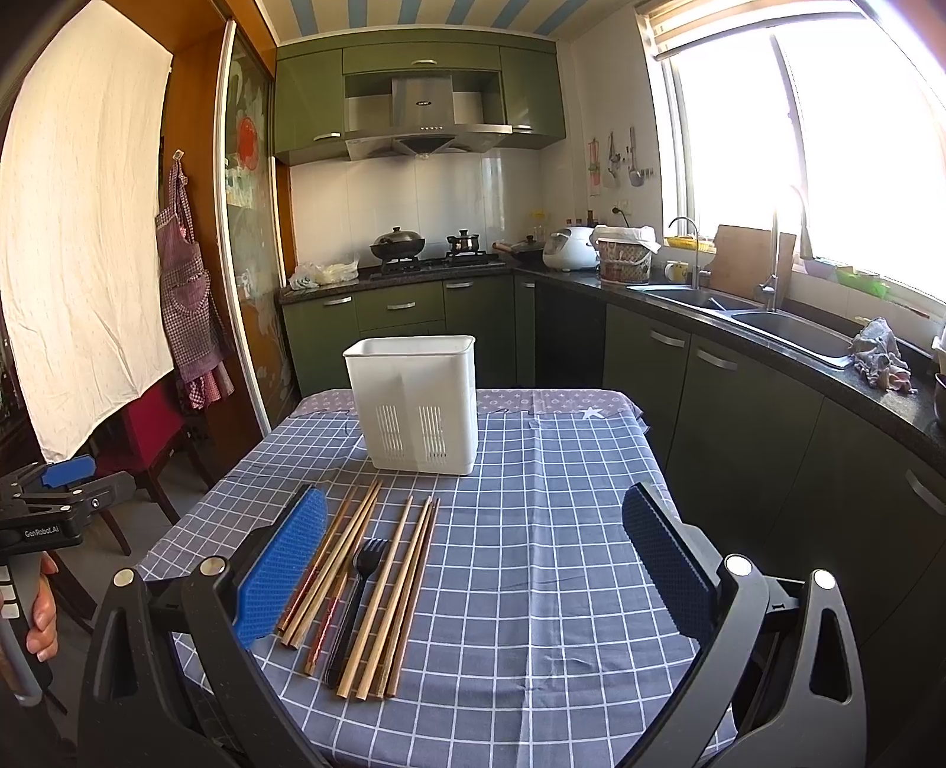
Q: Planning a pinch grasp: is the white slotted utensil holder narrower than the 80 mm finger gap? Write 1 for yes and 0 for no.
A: 0
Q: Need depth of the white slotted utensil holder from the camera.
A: 398 mm
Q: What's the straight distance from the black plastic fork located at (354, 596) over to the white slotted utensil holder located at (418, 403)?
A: 214 mm
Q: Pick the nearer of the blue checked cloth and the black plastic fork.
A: The black plastic fork
